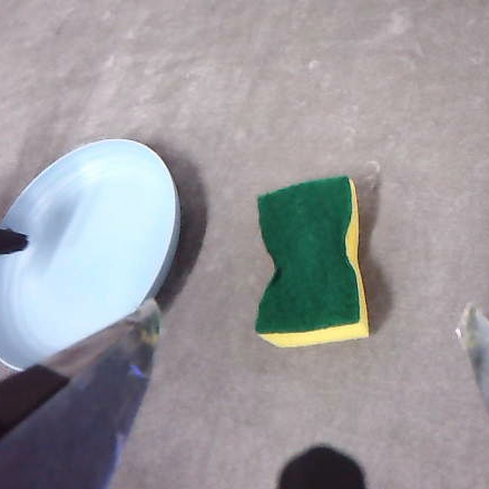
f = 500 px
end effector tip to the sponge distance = 17.5 centimetres.
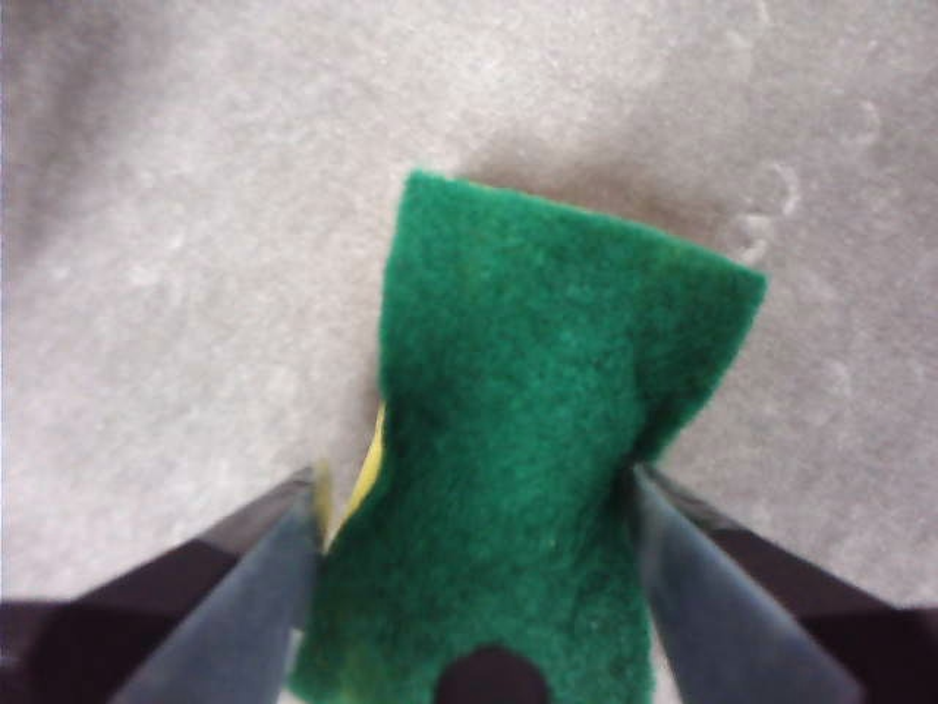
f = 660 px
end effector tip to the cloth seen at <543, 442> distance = 2.3 centimetres.
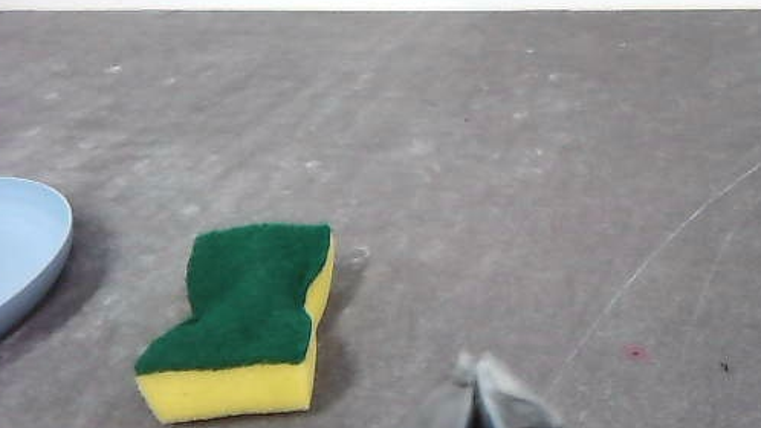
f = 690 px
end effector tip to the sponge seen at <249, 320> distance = 18.1 centimetres.
